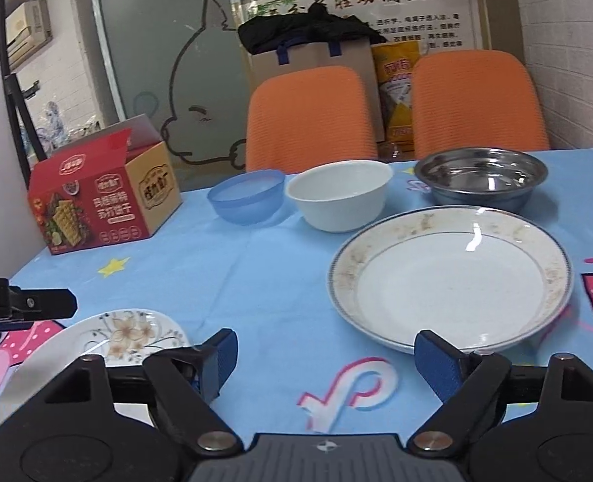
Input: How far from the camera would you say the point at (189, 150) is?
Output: Its depth is about 164.9 cm.
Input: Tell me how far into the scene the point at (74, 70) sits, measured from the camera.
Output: 156.1 cm from the camera.
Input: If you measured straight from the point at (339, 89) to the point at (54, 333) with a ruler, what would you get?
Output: The distance is about 83.4 cm.
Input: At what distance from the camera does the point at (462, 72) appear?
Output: I'd estimate 82.9 cm.
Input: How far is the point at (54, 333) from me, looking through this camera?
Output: I'd say 32.4 cm.
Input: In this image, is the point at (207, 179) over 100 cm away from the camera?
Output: Yes
